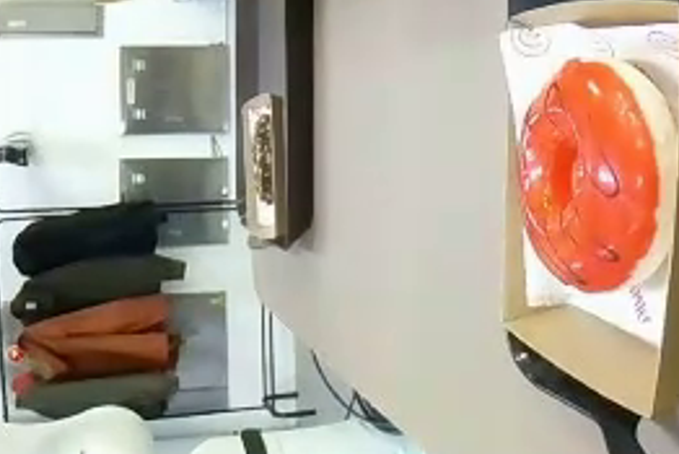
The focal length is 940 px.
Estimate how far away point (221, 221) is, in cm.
442.1
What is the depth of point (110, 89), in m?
4.178
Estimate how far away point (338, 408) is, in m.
4.179
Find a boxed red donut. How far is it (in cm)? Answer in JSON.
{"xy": [618, 81], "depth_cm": 33.6}
